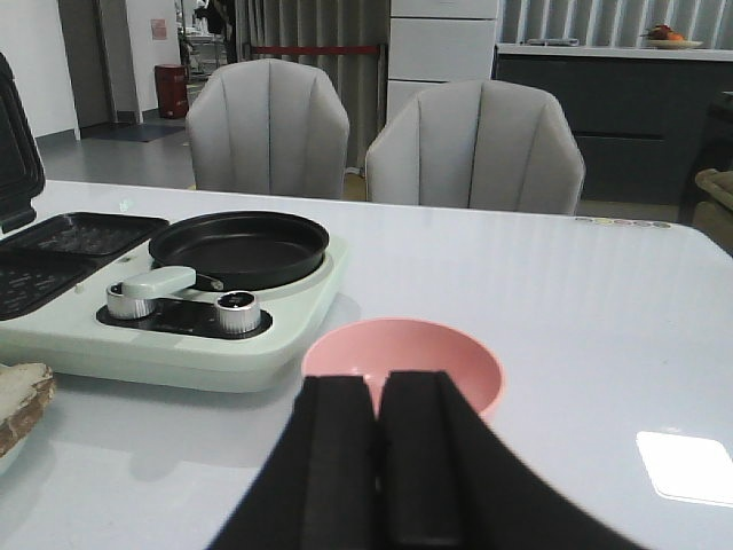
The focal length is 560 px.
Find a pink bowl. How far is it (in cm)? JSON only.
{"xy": [370, 348], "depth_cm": 42.3}
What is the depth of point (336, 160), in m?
1.716
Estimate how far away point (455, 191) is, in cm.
134.2
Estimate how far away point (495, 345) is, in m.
0.515
